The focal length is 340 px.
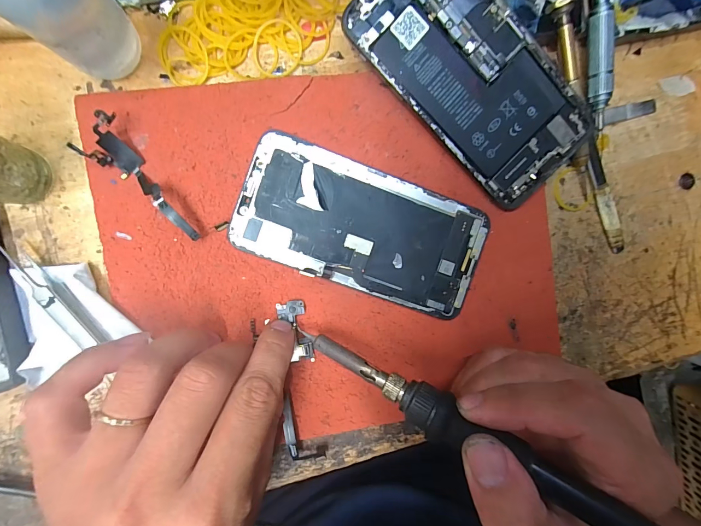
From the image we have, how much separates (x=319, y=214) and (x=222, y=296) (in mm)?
70

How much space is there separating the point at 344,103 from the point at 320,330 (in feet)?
0.426

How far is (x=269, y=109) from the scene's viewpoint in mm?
184

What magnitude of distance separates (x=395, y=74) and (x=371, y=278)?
11.1cm

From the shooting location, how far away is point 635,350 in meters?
0.224

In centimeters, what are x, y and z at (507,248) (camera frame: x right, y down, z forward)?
(9.6, -0.9, 20.6)

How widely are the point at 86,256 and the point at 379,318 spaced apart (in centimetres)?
16.5

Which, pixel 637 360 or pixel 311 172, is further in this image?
pixel 637 360

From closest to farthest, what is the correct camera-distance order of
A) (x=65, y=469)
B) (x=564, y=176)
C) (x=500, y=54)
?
(x=65, y=469) < (x=500, y=54) < (x=564, y=176)

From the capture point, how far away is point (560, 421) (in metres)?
0.125

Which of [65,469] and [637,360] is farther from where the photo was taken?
[637,360]

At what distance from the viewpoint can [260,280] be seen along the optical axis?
0.190 m

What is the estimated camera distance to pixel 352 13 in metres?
0.172

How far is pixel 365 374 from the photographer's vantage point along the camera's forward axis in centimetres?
16.7

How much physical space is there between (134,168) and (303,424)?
0.169 m

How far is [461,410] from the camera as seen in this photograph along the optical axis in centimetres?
14.6

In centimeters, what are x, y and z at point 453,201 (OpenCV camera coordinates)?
(6.0, -3.6, 19.7)

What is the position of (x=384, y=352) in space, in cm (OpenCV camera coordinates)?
(2.0, 5.3, 20.0)

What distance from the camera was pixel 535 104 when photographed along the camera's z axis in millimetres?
186

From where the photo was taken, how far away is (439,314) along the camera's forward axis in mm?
199

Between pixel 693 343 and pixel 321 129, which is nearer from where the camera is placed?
pixel 321 129

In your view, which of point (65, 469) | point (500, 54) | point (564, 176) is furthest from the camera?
point (564, 176)

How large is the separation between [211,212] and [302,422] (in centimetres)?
13.0
